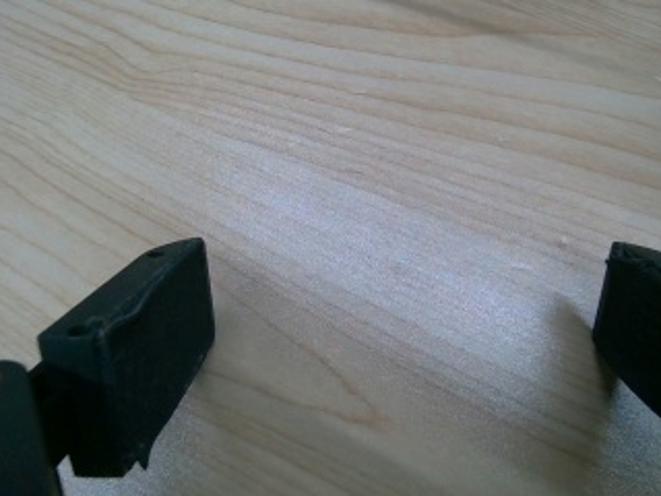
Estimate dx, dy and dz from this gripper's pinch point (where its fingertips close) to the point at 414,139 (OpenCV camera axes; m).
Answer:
(0.006, -0.036, 0.011)

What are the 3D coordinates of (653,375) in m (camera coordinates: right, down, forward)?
(0.054, 0.021, 0.071)

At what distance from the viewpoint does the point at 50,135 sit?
0.13 metres

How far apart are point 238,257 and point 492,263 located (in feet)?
0.20

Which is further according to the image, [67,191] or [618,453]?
[67,191]

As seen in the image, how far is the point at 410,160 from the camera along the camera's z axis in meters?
0.12

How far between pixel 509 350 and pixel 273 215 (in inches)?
2.52

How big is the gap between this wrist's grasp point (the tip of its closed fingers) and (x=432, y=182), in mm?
25

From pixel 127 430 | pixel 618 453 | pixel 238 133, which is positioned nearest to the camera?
pixel 127 430

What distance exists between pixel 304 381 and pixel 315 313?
0.60 inches

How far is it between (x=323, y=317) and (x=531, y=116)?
82 millimetres

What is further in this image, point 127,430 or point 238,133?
point 238,133

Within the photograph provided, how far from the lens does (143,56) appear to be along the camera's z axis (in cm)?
14.4

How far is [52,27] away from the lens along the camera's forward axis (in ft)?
0.50

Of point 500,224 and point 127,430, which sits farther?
point 500,224

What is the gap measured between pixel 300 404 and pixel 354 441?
0.043 ft

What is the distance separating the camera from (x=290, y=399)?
94 mm

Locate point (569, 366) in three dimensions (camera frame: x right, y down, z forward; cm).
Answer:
(5.1, 2.5, 9.2)

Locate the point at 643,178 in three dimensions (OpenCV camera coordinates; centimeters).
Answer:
(8.2, -1.8, 11.2)

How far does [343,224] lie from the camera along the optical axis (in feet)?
0.37

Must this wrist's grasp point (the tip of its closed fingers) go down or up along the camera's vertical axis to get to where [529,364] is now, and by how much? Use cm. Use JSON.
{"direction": "down", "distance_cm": 1.9}

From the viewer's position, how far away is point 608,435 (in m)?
0.09

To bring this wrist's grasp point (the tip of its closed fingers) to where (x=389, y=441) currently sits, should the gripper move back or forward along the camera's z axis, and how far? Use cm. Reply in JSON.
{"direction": "back", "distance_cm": 2.3}

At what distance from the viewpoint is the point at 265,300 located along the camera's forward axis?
0.10 metres

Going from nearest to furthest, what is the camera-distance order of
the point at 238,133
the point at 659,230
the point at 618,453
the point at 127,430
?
the point at 127,430
the point at 618,453
the point at 659,230
the point at 238,133

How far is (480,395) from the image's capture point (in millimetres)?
91

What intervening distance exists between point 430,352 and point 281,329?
33mm
